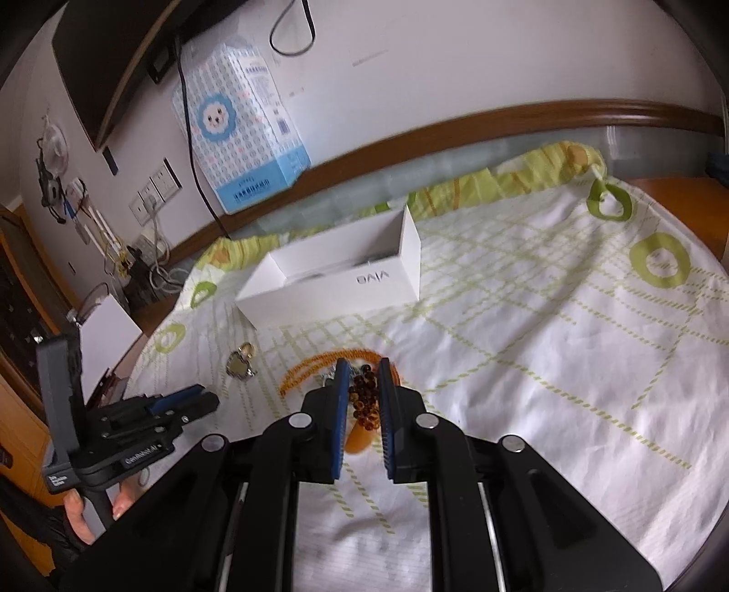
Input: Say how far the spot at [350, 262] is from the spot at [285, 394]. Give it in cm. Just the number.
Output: 17.2
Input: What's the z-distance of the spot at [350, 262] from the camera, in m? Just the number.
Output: 0.324
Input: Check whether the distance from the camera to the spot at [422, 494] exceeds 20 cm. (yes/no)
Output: No
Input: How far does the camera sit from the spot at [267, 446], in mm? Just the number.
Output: 64
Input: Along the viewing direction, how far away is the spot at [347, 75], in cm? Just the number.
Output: 31.2
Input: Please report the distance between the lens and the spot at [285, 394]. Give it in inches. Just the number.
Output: 8.2
